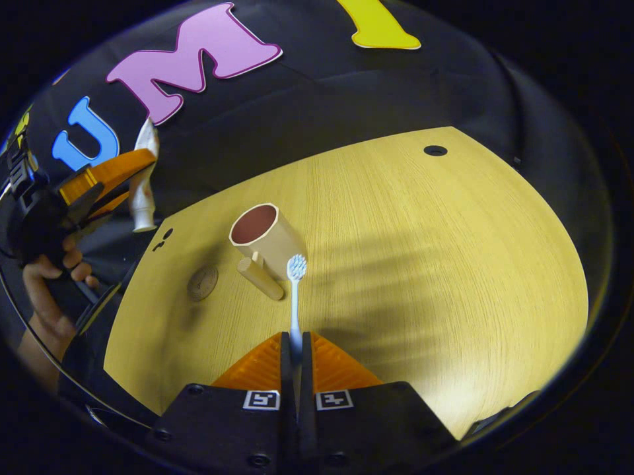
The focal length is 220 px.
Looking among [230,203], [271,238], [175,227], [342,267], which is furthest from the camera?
[175,227]

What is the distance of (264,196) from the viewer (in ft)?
1.629

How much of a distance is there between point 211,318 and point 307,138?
498 mm

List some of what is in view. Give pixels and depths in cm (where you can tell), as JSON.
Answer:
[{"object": "round brown coaster", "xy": [202, 282], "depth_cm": 37.2}, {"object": "wooden desktop", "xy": [431, 251], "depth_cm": 24.7}, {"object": "beige cup", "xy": [265, 237], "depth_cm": 24.3}, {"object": "light blue toothbrush", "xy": [294, 297]}]

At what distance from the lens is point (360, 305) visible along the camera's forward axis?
238 mm

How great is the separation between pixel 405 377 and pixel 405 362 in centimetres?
1.9

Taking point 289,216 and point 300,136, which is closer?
point 289,216

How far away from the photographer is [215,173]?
538 millimetres

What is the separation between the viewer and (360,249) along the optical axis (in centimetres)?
29.2

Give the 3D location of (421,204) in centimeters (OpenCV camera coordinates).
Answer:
(16.4, -5.8, 30.2)

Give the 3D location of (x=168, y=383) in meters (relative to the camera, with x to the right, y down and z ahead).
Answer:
(-0.259, 0.305, 0.220)

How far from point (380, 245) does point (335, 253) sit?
65 millimetres

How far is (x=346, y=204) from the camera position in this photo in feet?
1.203

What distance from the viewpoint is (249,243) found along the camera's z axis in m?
0.240

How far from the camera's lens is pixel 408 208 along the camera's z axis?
0.307 metres

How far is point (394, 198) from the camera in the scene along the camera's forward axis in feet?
1.090

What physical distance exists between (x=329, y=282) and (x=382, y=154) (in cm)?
35.1

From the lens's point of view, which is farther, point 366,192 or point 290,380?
point 366,192
